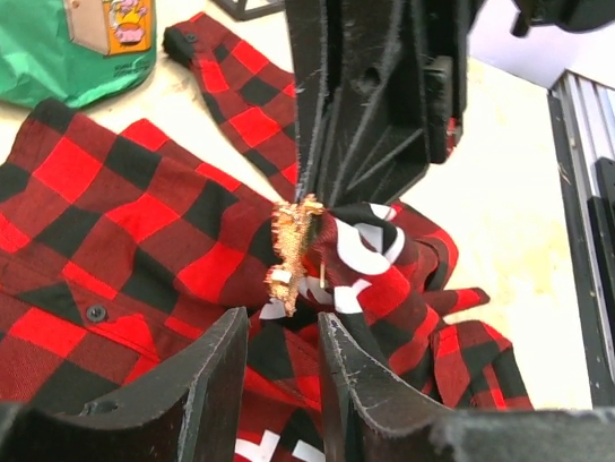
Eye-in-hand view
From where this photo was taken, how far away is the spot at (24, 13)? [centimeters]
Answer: roughly 33.4 cm
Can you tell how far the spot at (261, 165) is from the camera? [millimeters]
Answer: roughly 417 mm
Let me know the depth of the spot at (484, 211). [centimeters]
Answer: roughly 46.3 cm
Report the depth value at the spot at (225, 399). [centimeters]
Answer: roughly 10.3 cm
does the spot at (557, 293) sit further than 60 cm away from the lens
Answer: no
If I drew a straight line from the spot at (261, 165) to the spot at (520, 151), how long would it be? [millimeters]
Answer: roughly 333 mm
